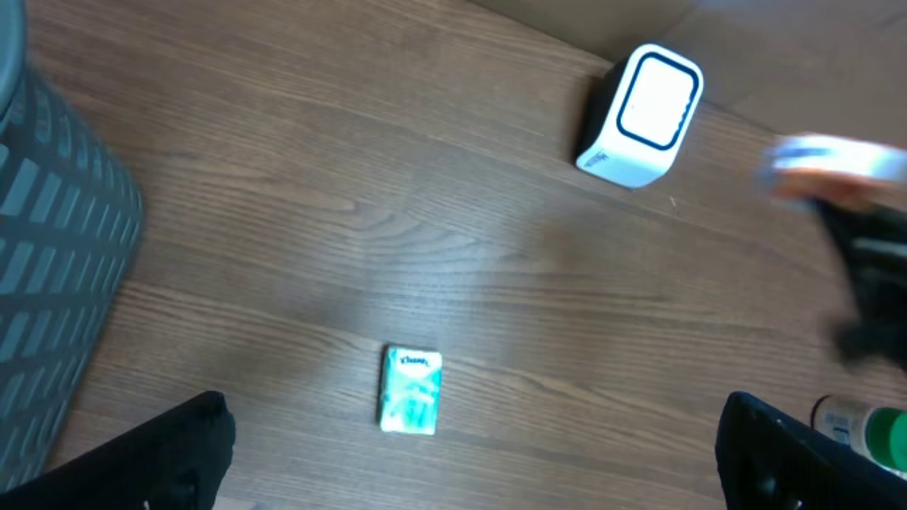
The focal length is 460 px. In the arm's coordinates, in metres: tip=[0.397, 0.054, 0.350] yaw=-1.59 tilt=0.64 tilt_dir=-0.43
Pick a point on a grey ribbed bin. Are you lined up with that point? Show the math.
Grey ribbed bin: pixel (71, 199)
Where the gripper would land, going straight down: (347, 335)
Offset right in the picture: about -0.160 m
Offset up in the picture: about 0.081 m
Picture right, in the arm's axes = (cos(yaw), sin(yaw)) = (cos(-1.59), sin(-1.59)) = (-0.019, -1.000)
Picture up, in the arm's axes = (-sin(yaw), cos(yaw)) = (1.000, -0.019)
Move = offset right * picture right + offset up * picture up = -0.160 * (-0.019, -1.000) + 0.081 * (1.000, -0.019) = (0.084, 0.158) m
Goal = tip + move = (0.397, 0.054) + (0.084, 0.158) = (0.481, 0.212) m
Distance to move = sqrt(0.084^2 + 0.158^2) = 0.179 m
Lined up (within 0.02 m)? 0.179 >= 0.02, so no
